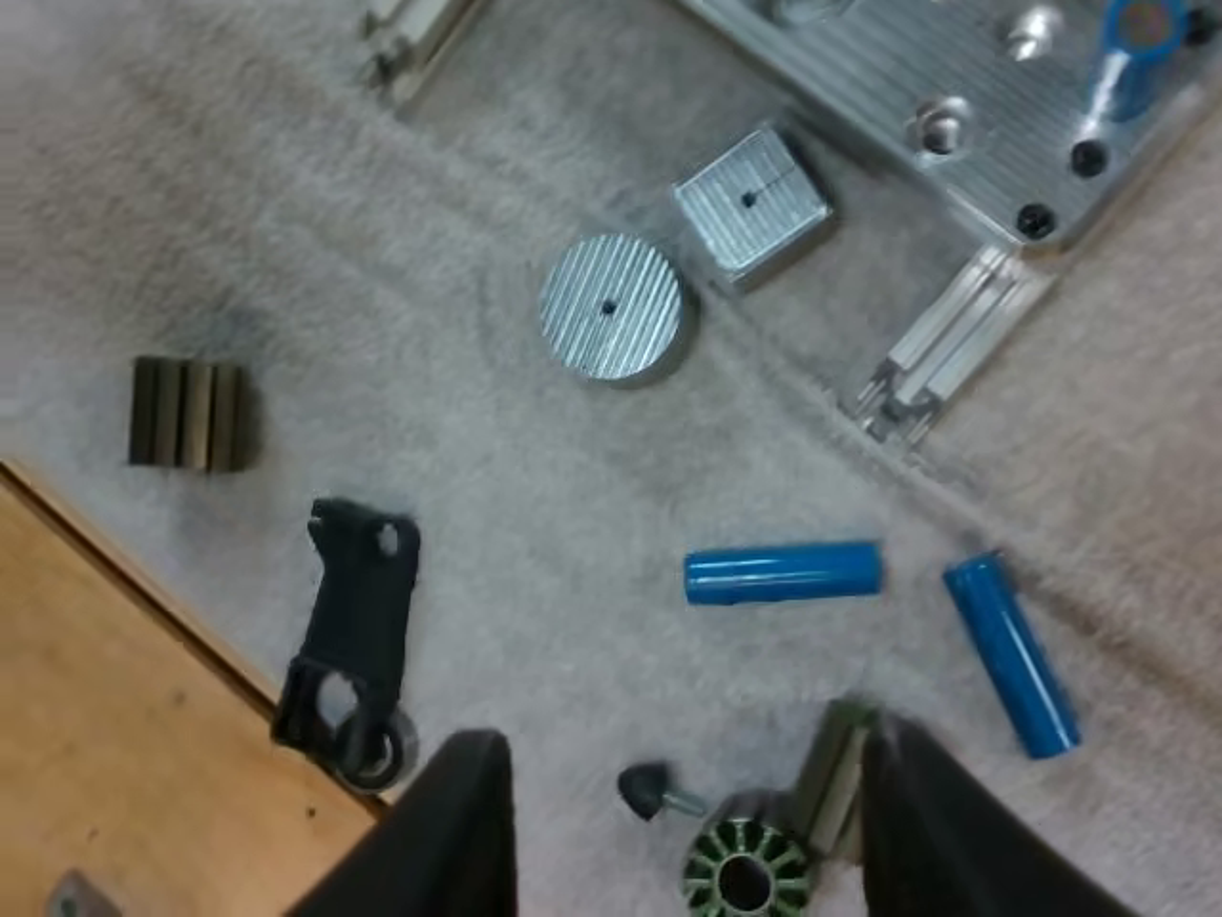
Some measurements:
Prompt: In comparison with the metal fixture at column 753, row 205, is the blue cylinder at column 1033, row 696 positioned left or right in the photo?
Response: right

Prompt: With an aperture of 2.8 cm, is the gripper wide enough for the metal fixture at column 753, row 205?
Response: nope

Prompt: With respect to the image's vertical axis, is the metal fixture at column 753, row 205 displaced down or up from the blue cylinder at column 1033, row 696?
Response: up

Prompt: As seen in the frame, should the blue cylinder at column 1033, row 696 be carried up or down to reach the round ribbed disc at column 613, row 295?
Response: up

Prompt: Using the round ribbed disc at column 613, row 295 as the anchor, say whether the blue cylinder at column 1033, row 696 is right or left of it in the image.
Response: right

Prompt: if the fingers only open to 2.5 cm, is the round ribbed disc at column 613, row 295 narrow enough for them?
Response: nope

